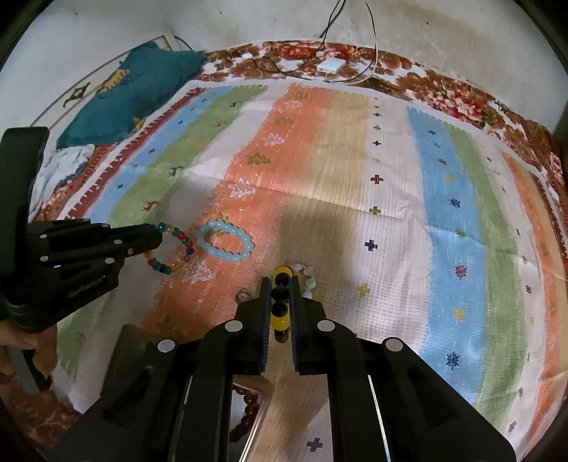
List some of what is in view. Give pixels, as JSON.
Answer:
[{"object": "yellow-and-black bead bracelet", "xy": [280, 313]}]

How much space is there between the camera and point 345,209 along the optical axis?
11.01 inches

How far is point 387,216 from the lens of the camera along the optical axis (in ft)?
0.881

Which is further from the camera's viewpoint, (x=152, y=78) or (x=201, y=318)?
(x=152, y=78)

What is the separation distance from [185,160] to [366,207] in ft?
1.053

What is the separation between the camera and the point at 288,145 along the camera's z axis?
0.364 m

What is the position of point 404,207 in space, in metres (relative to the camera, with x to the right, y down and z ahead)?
(0.172, -0.037, 0.274)

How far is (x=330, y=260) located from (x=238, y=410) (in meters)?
0.192

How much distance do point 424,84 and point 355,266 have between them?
2.349 feet

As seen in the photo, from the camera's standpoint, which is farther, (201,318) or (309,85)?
(309,85)

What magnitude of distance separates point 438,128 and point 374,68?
13.78 inches

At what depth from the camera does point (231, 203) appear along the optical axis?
0.982 ft

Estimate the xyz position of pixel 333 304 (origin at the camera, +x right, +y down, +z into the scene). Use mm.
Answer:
(54, 75, 217)

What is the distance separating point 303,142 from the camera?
14.43 inches

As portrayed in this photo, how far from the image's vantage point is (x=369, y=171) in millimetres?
317

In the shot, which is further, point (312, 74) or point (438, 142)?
point (312, 74)

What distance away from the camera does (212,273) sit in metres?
0.243

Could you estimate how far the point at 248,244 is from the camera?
10.25 inches
